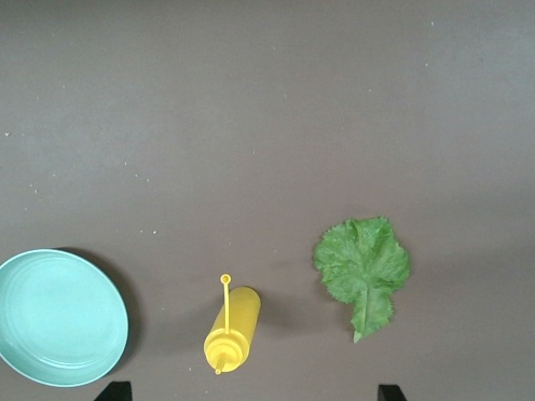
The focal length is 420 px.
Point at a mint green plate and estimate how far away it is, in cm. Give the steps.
Pixel: (54, 315)
Endpoints: (2, 265), (108, 371)
Span in the image = sqrt((108 - 2)^2 + (371 - 265)^2) = 150 px
Actual span ≈ 20.0 cm
Depth = focal length * actual span / span in the image = 420 * 20.0 / 150 = 56.0 cm
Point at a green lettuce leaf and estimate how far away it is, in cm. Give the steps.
Pixel: (361, 261)
Endpoints: (341, 224), (391, 316)
Span in the image = sqrt((391 - 341)^2 + (316 - 224)^2) = 105 px
Actual span ≈ 14.2 cm
Depth = focal length * actual span / span in the image = 420 * 14.2 / 105 = 56.8 cm
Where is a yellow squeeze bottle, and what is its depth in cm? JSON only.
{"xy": [230, 337], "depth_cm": 28.8}
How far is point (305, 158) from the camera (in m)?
0.53
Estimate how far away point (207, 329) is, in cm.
57.9
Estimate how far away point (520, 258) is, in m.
0.54
